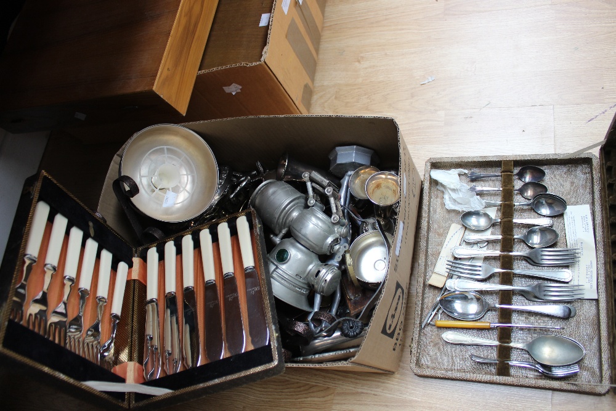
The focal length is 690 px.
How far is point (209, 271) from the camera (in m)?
1.013
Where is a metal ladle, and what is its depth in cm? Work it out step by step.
Pixel: (480, 307)
Edges: (438, 303), (575, 312)
Apparent span = sqrt((575 - 438)**2 + (312 - 303)**2) = 137 px
Real span ~ 20.4 cm
Distance from the camera = focal length * real span / apparent span = 690 * 20.4 / 137 = 102.7 cm
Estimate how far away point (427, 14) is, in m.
1.368
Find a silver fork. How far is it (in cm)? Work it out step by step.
Pixel: (525, 291)
Edges: (445, 284), (583, 294)
Apparent span = sqrt((583 - 445)**2 + (294 - 284)**2) = 138 px
Real span ~ 20.0 cm
Distance from the camera = focal length * real span / apparent span = 690 * 20.0 / 138 = 100.0 cm
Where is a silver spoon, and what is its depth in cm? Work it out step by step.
Pixel: (534, 347)
Edges: (441, 336), (584, 353)
Apparent span = sqrt((584 - 441)**2 + (353 - 336)**2) = 144 px
Real span ~ 20.2 cm
Distance from the camera = focal length * real span / apparent span = 690 * 20.2 / 144 = 96.8 cm
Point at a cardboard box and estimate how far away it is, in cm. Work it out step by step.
Pixel: (315, 153)
Edges: (211, 121), (408, 281)
Apparent span = sqrt((408 - 211)**2 + (281 - 121)**2) = 254 px
Real span ~ 40.6 cm
Distance from the camera = focal length * real span / apparent span = 690 * 40.6 / 254 = 110.3 cm
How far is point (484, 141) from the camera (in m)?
1.193
